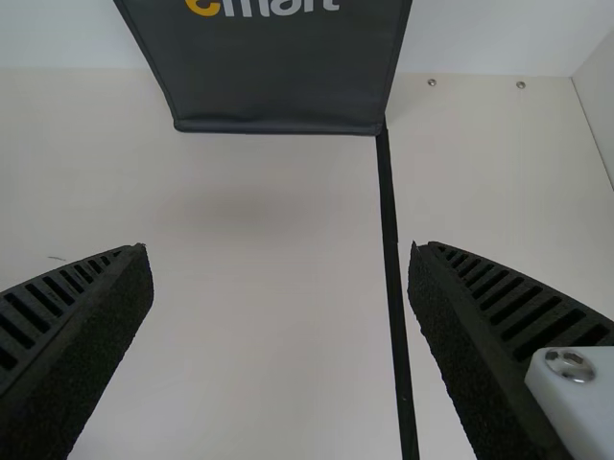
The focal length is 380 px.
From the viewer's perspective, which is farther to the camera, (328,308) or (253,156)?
(253,156)

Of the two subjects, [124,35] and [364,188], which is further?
[124,35]

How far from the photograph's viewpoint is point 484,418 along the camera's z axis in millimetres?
70

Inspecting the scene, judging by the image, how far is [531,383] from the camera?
0.063 metres

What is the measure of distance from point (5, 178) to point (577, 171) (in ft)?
2.557

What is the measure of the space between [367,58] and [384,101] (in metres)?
0.076

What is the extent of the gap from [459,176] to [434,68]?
0.195 metres

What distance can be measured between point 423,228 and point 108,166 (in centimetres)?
42.7

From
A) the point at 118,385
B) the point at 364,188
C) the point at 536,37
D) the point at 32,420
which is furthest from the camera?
the point at 536,37

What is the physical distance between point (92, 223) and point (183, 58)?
0.233m

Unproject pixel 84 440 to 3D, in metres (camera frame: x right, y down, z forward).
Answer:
(-0.223, 0.211, 0.373)

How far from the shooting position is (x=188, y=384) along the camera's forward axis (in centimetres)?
39.6

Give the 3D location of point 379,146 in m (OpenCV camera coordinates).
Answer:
(0.101, -0.117, 0.530)

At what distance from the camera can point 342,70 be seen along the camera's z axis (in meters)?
0.443

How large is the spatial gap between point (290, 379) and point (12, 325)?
0.357 metres

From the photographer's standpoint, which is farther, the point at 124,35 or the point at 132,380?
the point at 124,35

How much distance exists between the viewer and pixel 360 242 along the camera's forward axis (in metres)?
0.467

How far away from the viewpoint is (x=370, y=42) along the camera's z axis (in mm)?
409

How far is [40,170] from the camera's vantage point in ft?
1.660

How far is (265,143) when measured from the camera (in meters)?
0.529

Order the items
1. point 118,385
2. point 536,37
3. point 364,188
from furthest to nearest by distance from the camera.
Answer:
1. point 536,37
2. point 364,188
3. point 118,385

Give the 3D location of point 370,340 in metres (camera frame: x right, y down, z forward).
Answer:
(0.070, 0.124, 0.418)

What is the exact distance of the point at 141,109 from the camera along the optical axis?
552 millimetres
